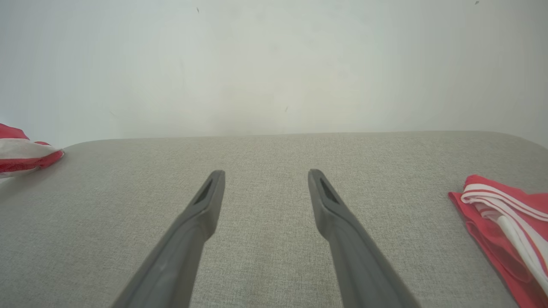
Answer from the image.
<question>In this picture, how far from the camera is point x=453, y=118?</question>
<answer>Depth: 46.3 cm.</answer>
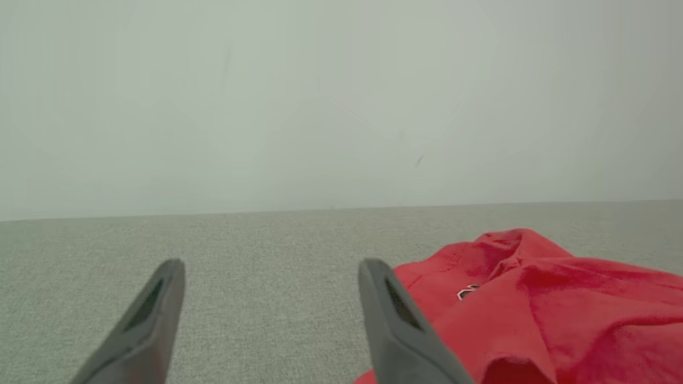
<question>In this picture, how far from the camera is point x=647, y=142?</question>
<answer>Depth: 70.0 cm.</answer>
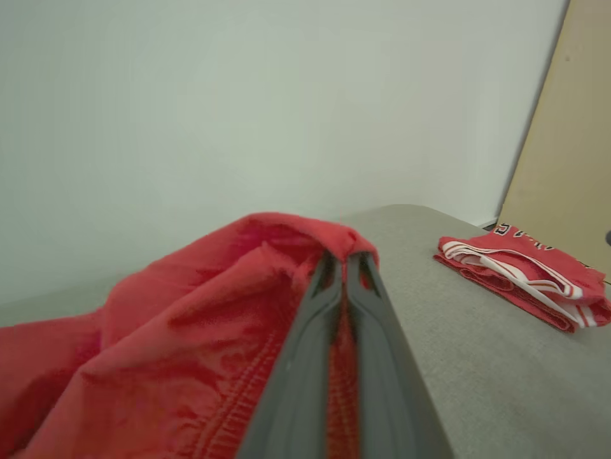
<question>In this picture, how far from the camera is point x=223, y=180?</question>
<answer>Depth: 49.4 cm.</answer>
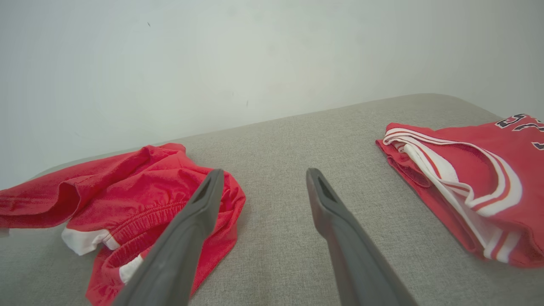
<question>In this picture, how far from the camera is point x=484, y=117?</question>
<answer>Depth: 30.2 cm.</answer>
